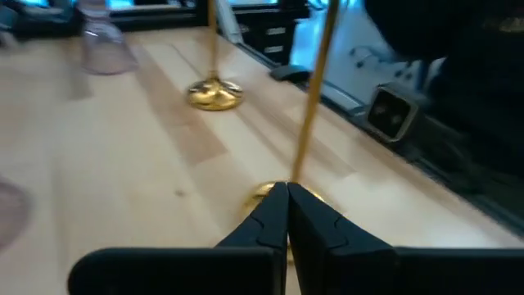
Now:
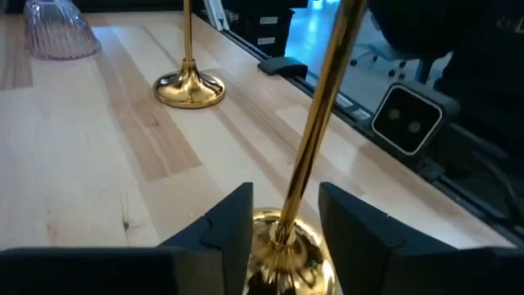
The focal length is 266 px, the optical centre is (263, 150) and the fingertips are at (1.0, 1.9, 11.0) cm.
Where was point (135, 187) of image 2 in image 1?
[182, 169]
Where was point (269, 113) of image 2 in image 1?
[278, 112]
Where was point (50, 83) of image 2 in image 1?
[104, 94]
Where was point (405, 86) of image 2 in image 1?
[389, 87]
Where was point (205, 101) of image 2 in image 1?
[226, 104]
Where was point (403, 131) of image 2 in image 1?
[389, 123]
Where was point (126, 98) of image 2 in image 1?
[164, 104]
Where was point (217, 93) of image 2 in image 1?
[236, 97]
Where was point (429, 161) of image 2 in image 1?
[410, 146]
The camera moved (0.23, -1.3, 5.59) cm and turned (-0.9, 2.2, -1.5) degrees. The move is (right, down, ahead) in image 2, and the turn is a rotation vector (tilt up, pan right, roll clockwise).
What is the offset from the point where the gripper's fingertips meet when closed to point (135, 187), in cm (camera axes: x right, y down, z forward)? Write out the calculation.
Match in image 1: (182, 169)
Lens distortion: small
Corrected for the turn = (182, 169) rotated by (0.9, -2.2, 1.5) degrees = (170, 163)
Shift in x = 170 − 135 = 35 px
Pixels from centre = 170 − 263 = -93 px
Depth = (focal length × move right − pixels from centre × move ahead) / shift = (266 × 0.23 − (-93) × 5.59) / 35 = (61.18 − (-519.87)) / 35 = 581.05 / 35 = 16.6 cm
Right of the camera = (x − centre x) × depth / focal length = (135 − 263) × 16.6 / 266 = -8.0 cm
Down from the camera = (y − centre y) × depth / focal length = (187 − 150) × 16.6 / 266 = 2.3 cm
From the fingertips = (right, down, depth) − fingertips = (-8.0, 2.3, 16.6) − (1.0, 1.9, 11.0) = (-9.0, 0.4, 5.6) cm
Would closing now pinch that exact spot? no
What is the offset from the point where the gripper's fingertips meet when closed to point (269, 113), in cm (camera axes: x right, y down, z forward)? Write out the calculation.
Match in image 1: (278, 112)
Lens distortion: small
Corrected for the turn = (278, 112) rotated by (0.9, -2.2, 1.5) degrees = (269, 108)
Shift in y = 108 − 113 = -5 px, too small to triangulate
Estimated depth ≈ 25.3 cm
Right of the camera = (x − centre x) × depth / focal length = (269 − 263) × 25.3 / 266 = 0.6 cm
Down from the camera = (y − centre y) × depth / focal length = (113 − 150) × 25.3 / 266 = -3.5 cm
From the fingertips = (right, down, depth) − fingertips = (0.6, -3.5, 25.3) − (1.0, 1.9, 11.0) = (-0.4, -5.4, 14.3) cm
Would closing now pinch that exact spot? no
